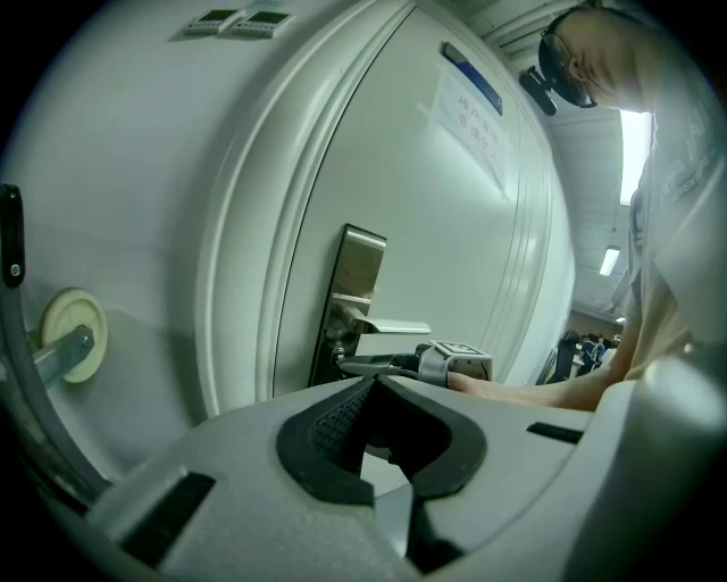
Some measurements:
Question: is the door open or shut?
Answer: shut

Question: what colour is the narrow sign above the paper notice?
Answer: blue

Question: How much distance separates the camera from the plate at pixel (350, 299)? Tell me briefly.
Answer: It's 10.2 in away.

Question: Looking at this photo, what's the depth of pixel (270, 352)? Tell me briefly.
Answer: I'd estimate 9.2 in.

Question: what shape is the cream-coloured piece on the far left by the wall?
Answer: round, like a disc

